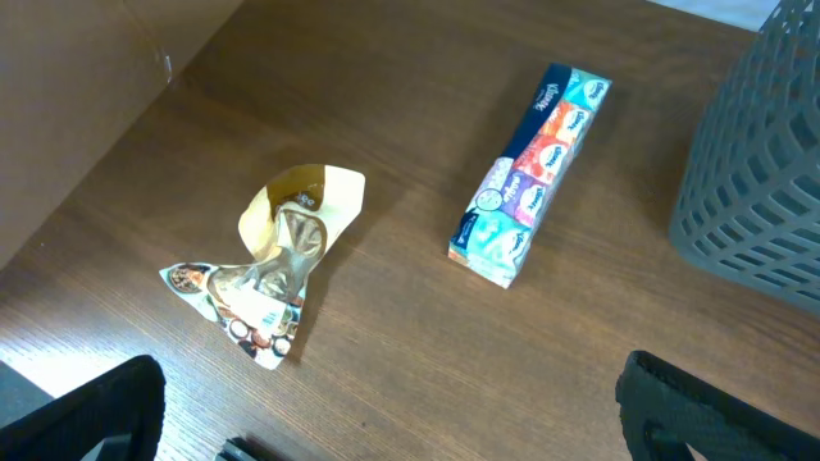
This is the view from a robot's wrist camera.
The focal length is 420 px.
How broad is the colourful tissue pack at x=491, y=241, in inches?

For the colourful tissue pack at x=491, y=241, the width is 2.6in.

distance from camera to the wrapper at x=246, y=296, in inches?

Looking through the camera, the wrapper at x=246, y=296 is about 16.0in away.

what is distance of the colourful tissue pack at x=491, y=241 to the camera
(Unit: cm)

The depth of the colourful tissue pack at x=491, y=241 is 39.9cm.

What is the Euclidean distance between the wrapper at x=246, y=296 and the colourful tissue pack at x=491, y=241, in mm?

Measured in 3D, the distance from the wrapper at x=246, y=296 to the colourful tissue pack at x=491, y=241 is 244mm.

